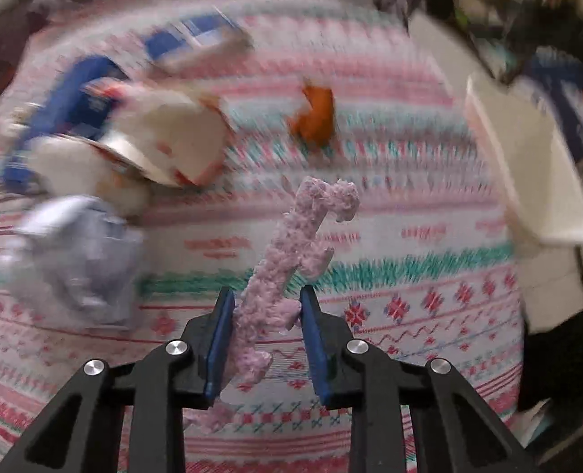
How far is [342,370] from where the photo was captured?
0.242 feet

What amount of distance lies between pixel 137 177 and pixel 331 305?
15.4cm

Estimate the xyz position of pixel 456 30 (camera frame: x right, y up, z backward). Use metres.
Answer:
(0.764, 0.895, -0.805)

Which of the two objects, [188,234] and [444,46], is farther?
[444,46]

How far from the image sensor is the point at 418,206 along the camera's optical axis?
19.5 centimetres

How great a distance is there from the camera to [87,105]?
175 mm

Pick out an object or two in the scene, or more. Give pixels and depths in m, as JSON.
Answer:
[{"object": "orange wrapper", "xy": [316, 114], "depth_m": 0.194}, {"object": "knobbly pink foam strip", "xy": [300, 222], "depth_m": 0.118}, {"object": "striped tablecloth", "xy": [385, 289], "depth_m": 0.172}, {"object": "torn white-and-red packet", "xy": [178, 141], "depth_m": 0.159}]

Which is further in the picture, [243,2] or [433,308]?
[243,2]

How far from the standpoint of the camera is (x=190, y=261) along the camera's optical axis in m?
0.167

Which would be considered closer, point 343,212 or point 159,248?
point 343,212

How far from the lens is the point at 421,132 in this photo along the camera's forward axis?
21.9 centimetres

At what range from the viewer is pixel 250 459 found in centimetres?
12.9

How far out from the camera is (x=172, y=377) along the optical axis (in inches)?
2.56

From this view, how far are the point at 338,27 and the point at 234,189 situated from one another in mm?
257

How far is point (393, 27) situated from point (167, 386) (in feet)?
1.433

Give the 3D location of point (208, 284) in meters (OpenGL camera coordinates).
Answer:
(-0.050, -0.030, -0.163)

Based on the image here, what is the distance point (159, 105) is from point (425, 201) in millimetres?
201

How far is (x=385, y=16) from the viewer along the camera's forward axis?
29.1 cm
